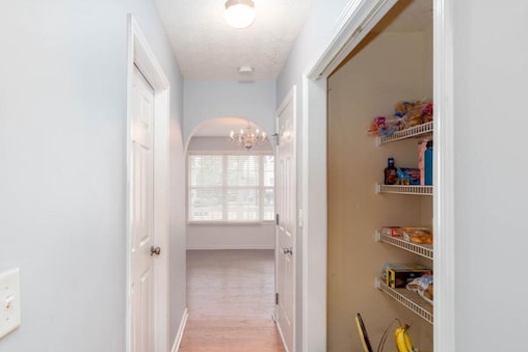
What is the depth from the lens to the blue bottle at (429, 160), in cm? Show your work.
Edge pixels: (429, 142), (428, 185)
Physical span across the view ≈ 23.1 cm
Apparent span = sqrt((429 - 428)^2 + (185 - 142)^2) = 43 px
Focal length ≈ 320 px
Depth = focal length * physical span / apparent span = 320 * 23.1 / 43 = 171.9 cm
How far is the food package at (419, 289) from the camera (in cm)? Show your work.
Edge pixels: (432, 274), (432, 304)
Physical span across the view ≈ 17.6 cm
Apparent span = 304 - 274 = 30 px
Depth = focal length * physical span / apparent span = 320 * 17.6 / 30 = 187.7 cm
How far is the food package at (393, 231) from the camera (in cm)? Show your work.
Edge pixels: (381, 231), (402, 231)
Physical span across the view ≈ 14.0 cm
Apparent span = 402 - 381 = 21 px
Depth = focal length * physical span / apparent span = 320 * 14.0 / 21 = 213.3 cm
